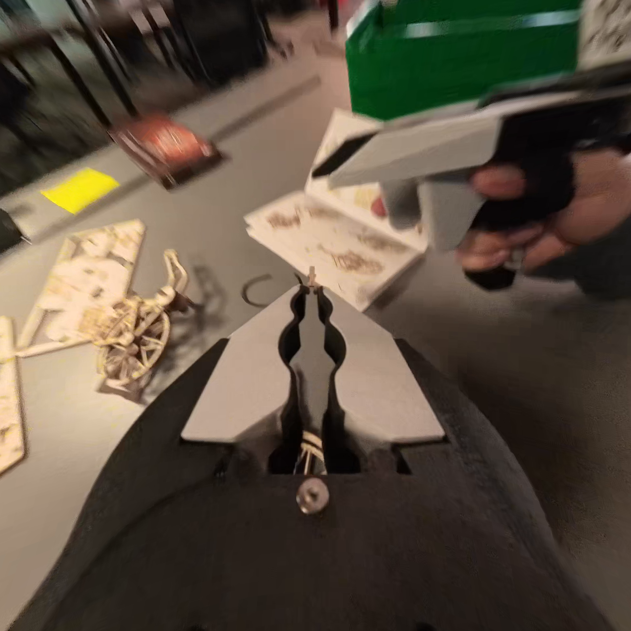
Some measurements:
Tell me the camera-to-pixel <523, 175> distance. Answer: About 113 mm.
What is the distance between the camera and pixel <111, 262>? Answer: About 295 mm from the camera.
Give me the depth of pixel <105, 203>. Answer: About 370 mm from the camera.
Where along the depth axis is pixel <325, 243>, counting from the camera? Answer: Around 253 mm.
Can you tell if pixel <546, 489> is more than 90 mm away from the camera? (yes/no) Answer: yes
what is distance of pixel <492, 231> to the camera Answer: Roughly 151 mm.
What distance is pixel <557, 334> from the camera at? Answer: 190 mm or so.
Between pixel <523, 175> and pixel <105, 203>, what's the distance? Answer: About 471 mm, straight-line.
